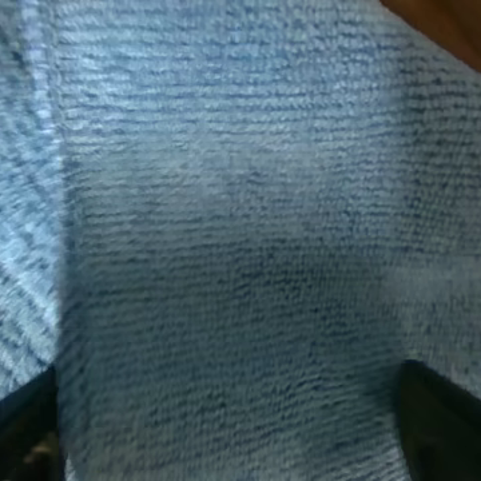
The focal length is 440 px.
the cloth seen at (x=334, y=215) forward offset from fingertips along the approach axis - 1 centimeter
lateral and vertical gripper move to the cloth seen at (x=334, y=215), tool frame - 2 centimeters to the right and 4 centimeters up
